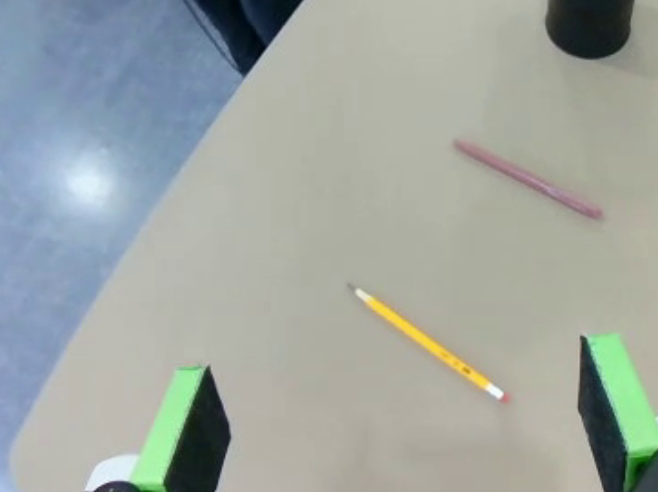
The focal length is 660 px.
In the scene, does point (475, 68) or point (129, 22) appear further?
point (129, 22)

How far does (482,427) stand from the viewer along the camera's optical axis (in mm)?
489

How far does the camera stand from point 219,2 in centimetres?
129.9

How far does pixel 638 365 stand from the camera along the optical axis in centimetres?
46.9

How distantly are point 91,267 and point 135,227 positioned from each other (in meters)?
0.174

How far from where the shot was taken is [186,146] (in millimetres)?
1823

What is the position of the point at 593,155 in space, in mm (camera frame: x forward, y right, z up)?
(530, 226, 76)

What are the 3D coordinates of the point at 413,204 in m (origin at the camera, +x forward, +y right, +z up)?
(0.561, 0.072, 0.035)

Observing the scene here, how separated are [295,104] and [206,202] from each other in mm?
127

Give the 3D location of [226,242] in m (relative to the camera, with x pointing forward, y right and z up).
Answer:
(0.597, -0.094, 0.002)

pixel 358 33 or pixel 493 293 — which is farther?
pixel 358 33

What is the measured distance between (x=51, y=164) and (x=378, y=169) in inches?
65.13

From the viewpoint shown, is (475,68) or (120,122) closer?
(475,68)

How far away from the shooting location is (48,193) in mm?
1910

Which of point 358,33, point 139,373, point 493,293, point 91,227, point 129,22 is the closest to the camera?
point 493,293

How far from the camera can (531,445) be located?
0.475m

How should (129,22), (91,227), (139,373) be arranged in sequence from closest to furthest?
(139,373), (91,227), (129,22)

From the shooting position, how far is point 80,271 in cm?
179.4

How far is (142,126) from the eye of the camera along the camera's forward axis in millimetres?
1889

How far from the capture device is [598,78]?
548 millimetres

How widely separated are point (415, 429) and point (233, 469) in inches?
6.13

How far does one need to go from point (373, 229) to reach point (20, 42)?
2115mm

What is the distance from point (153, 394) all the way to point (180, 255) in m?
0.131
